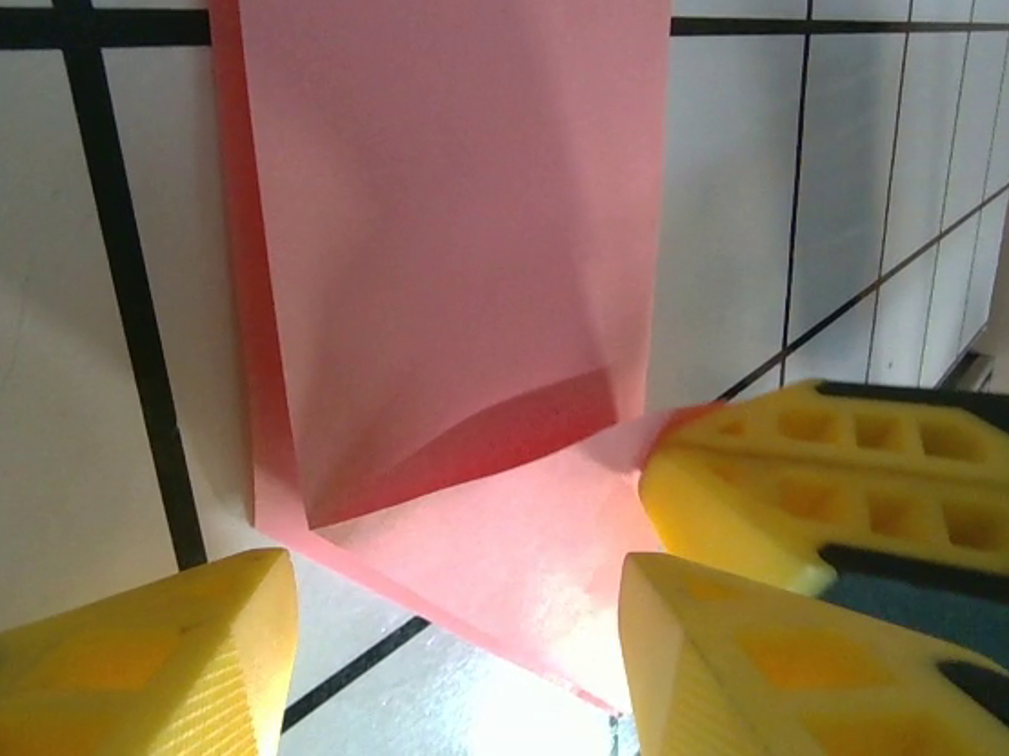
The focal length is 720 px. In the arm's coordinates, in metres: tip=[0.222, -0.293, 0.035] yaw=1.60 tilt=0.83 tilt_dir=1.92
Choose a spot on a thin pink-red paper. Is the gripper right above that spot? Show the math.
Thin pink-red paper: at (440, 55)
Going straight down, the gripper lands at: (339, 522)
Gap right in the picture ≈ 0.022 m
Gap up in the picture ≈ 0.069 m
Picture right, in the arm's axes = (cos(yaw), sin(yaw)) = (cos(1.60), sin(1.60)) = (-0.029, 1.000)
Picture up, in the arm's axes = (-sin(yaw), cos(yaw)) = (-1.000, -0.029)
Move = gap right × picture right + gap up × picture up = 0.022 × (-0.029, 1.000) + 0.069 × (-1.000, -0.029) = (-0.070, 0.020) m
Target = tip + move = (0.222, -0.293) + (-0.070, 0.020) = (0.152, -0.273) m
Distance to move = √((-0.070)² + 0.020²) = 0.073 m
Lined up (within 0.02 m)? 0.073 ≥ 0.02, so no
